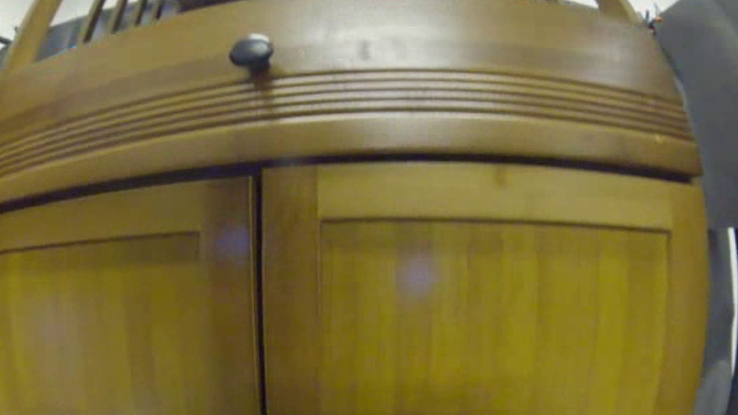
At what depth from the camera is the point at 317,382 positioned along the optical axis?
0.711ft

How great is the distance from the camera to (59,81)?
26.6 centimetres

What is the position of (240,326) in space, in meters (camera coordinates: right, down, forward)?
(-0.073, 0.074, 0.224)

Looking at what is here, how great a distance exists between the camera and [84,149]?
0.829 ft

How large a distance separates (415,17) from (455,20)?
1.00 inches

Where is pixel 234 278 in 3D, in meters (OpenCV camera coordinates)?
(-0.075, 0.043, 0.228)

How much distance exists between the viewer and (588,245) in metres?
0.22

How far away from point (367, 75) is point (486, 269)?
14.4cm

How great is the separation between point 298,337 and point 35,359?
207mm

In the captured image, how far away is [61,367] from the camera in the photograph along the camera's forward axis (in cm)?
22.3

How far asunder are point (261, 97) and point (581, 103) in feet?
0.63

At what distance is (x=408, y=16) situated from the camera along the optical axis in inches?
10.25

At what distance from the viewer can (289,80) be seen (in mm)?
252

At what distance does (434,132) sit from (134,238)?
0.19 meters

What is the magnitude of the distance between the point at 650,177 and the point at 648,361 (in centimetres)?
12.7

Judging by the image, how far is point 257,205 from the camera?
239 mm

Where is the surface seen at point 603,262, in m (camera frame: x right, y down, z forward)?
(0.135, 0.027, 0.220)

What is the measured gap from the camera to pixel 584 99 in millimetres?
240
